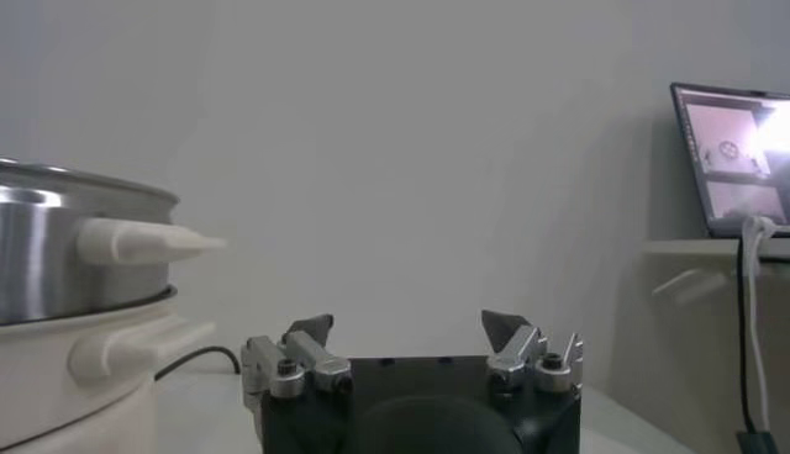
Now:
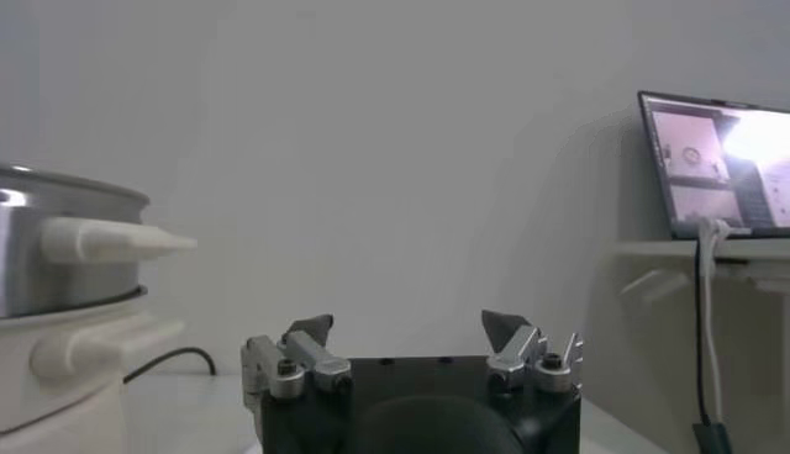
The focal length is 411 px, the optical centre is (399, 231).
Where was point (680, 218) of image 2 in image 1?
[718, 216]
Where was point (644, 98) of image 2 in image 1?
[678, 90]
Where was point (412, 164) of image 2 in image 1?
[436, 162]
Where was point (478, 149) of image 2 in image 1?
[503, 146]
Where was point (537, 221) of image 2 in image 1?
[565, 219]
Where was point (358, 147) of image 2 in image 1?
[381, 145]
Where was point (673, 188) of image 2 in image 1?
[709, 184]
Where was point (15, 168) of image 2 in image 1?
[51, 169]
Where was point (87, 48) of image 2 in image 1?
[114, 50]
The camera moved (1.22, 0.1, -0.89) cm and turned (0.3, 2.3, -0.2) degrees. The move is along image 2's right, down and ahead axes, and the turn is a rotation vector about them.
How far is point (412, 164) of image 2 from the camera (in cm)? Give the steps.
Match in image 1: (436, 162)
Lens distortion: small
With the camera's turn undone = (436, 162) rotated by (-0.3, -2.3, 0.2) degrees = (420, 165)
Disparity in x = 420 - 412 = 8 px, too small to triangulate
Depth by eye ~ 66.3 cm
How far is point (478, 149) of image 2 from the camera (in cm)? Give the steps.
Match in image 1: (503, 146)
Lens distortion: small
With the camera's turn undone = (503, 146) rotated by (-0.3, -2.3, 0.2) degrees = (486, 149)
Disparity in x = 486 - 478 = 8 px, too small to triangulate
Depth by eye ~ 68.2 cm
